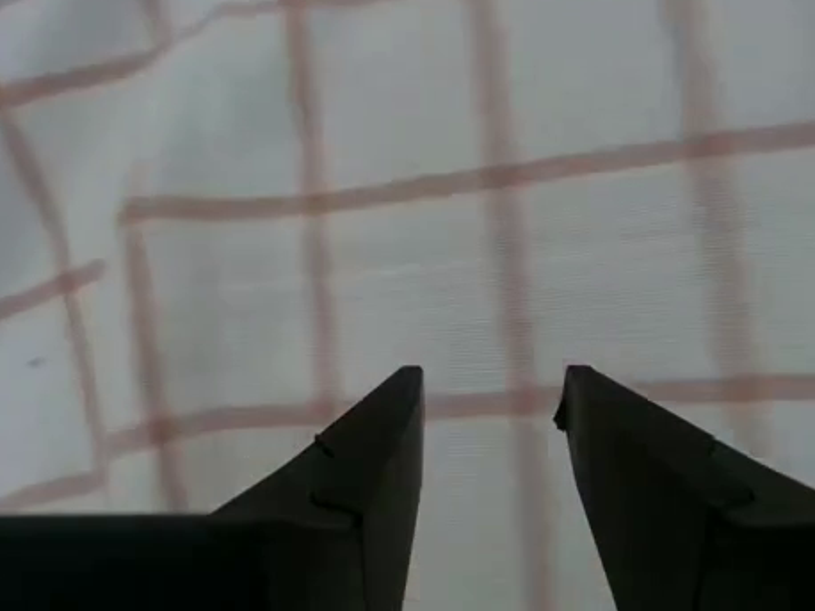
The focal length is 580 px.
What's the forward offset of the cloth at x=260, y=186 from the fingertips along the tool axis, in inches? About 3.5 in
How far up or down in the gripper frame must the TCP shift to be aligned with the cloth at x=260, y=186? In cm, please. Up 2.4 cm
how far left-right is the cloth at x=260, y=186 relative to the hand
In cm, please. Left 7.0 cm
